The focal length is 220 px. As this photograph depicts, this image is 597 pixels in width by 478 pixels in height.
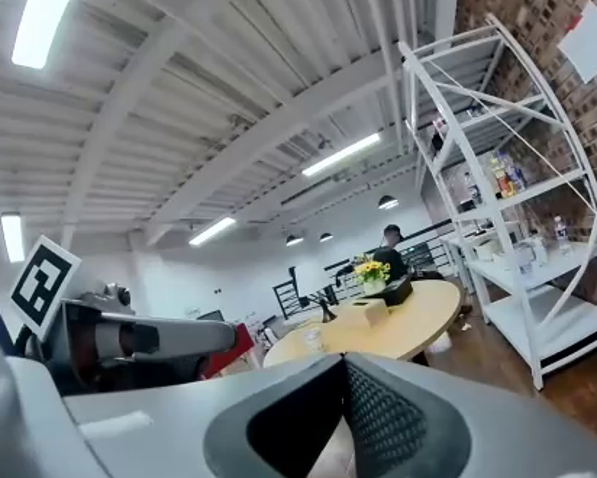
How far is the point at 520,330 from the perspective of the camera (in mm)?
797

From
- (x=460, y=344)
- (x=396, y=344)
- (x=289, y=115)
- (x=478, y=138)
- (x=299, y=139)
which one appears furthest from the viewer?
(x=299, y=139)

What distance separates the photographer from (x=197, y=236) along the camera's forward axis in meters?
4.185

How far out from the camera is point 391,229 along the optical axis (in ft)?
6.631

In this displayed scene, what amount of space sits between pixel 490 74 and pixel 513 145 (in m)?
0.510

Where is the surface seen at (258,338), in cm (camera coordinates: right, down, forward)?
(-65.6, 151.6, 327.8)

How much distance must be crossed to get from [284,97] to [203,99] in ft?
2.610

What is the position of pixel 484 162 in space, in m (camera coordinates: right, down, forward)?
(1.681, -0.755, 1.543)

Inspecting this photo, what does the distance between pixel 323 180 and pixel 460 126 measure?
362.7 cm

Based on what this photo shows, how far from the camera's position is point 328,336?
0.905m

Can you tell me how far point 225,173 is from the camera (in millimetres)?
2755

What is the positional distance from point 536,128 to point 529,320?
1.056 m

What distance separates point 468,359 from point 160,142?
348.1 centimetres

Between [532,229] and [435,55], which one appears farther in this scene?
[532,229]

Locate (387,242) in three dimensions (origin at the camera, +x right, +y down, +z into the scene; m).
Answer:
(0.857, 0.030, 2.015)

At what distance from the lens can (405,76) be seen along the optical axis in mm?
1725

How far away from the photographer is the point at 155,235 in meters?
3.921

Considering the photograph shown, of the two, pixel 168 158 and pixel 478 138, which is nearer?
pixel 478 138

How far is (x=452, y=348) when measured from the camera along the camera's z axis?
4.281ft

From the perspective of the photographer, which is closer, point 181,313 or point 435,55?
point 435,55

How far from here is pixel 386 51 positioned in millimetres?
1404

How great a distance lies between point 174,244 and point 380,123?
464.3 cm

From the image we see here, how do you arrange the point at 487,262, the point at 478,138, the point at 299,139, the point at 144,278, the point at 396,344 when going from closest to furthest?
1. the point at 396,344
2. the point at 478,138
3. the point at 487,262
4. the point at 299,139
5. the point at 144,278
